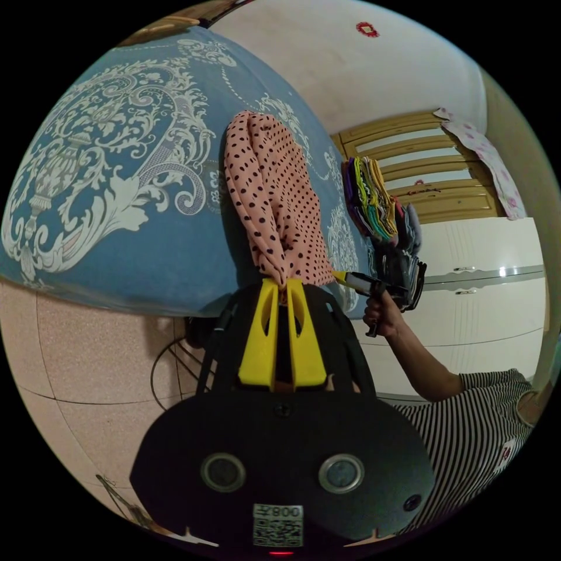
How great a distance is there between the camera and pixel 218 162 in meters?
0.21

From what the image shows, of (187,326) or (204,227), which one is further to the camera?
(187,326)

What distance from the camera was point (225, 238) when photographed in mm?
222

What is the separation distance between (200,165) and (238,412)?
287 mm

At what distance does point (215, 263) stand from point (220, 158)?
0.18 metres

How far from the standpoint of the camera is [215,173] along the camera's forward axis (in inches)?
8.21

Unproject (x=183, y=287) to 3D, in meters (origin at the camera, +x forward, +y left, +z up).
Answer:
(0.174, 0.118, -0.002)

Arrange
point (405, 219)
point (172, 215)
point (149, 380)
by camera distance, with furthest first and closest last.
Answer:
point (405, 219) → point (149, 380) → point (172, 215)

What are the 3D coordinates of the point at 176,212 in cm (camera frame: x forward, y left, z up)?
(16.4, 13.2, 9.0)

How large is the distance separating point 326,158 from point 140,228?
0.83m

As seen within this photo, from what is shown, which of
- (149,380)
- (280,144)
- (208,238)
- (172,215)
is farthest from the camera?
(149,380)

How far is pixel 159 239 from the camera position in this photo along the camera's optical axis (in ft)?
0.48

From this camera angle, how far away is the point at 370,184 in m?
0.71

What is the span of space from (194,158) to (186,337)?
2.256 feet

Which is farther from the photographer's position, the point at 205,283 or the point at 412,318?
the point at 412,318

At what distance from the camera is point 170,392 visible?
55.9 centimetres

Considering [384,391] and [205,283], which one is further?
[384,391]

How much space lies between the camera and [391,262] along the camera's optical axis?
1045 millimetres

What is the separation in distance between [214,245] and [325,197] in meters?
0.51

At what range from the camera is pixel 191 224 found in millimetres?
181

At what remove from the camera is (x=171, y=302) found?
17.3 centimetres

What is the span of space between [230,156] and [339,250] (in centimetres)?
50.3

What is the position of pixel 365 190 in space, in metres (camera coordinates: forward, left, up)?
(0.728, -0.436, 0.509)
